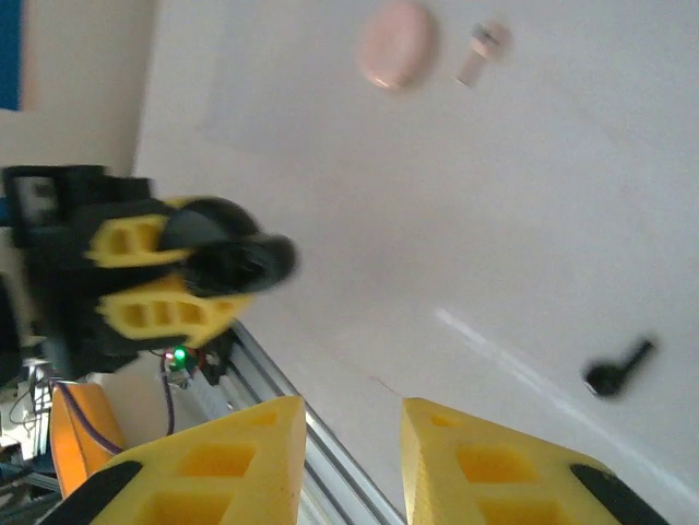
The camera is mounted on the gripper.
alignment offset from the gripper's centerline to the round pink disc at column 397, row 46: 1.0 inches right / 2.9 inches up
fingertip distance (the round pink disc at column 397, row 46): 8.6 inches
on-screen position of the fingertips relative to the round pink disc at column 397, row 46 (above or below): below
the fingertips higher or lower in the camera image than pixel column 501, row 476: higher
